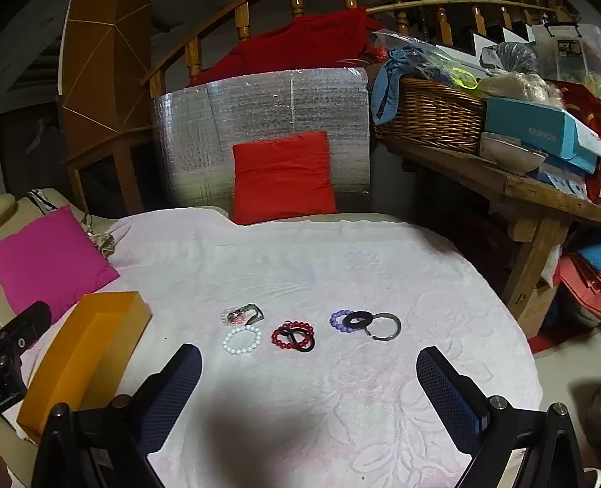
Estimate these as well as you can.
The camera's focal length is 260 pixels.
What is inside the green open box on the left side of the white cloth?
The open box on the left is yellow-orange rather than green, and it appears empty.

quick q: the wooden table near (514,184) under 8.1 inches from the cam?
No.

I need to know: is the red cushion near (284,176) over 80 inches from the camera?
No.

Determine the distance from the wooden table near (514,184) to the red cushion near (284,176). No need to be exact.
Just about 32 inches.

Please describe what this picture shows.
Several bracelets and ring-shaped items lie on a white cloth-covered surface in front of the open gripper, with cushions, an open box, a wicker basket and a wooden table around them.

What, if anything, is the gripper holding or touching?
Nothing

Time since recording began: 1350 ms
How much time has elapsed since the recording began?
1350 ms have elapsed since the recording began.

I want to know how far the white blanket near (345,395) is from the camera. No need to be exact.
The depth is 12 inches.

